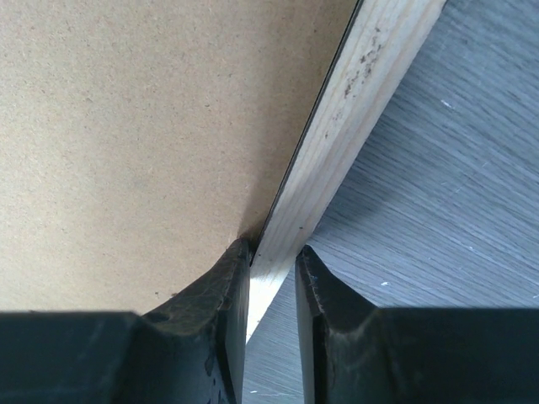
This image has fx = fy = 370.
The left-right offset of the brown board @ column 120, row 109 with respect to the end effector is 48mm left.
The approach-axis offset between the TCP and the brown board @ column 120, row 109 is 16mm.
